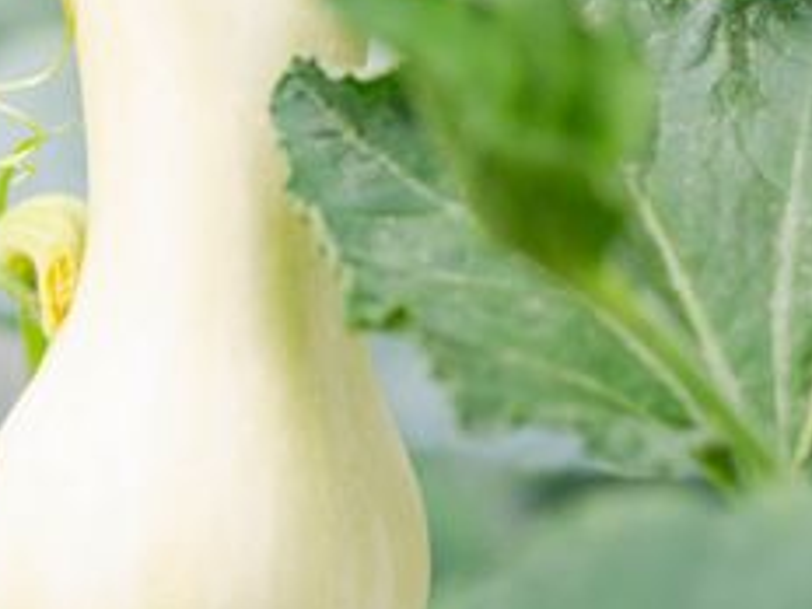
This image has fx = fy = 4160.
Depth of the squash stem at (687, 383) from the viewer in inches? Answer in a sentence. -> The squash stem at (687, 383) is at a depth of 35.2 in.
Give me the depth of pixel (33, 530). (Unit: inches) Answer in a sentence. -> The depth at pixel (33, 530) is 37.0 in.
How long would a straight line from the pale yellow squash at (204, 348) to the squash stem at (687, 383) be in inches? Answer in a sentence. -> A straight line from the pale yellow squash at (204, 348) to the squash stem at (687, 383) would be 4.4 in long.
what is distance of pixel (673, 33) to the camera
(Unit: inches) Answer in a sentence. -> Measured from the camera, pixel (673, 33) is 39.3 in away.
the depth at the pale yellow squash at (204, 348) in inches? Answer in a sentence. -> The range from the camera to the pale yellow squash at (204, 348) is 37.2 in.
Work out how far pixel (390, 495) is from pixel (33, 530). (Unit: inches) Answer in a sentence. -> Measured point to point, pixel (390, 495) and pixel (33, 530) are 3.2 in apart.
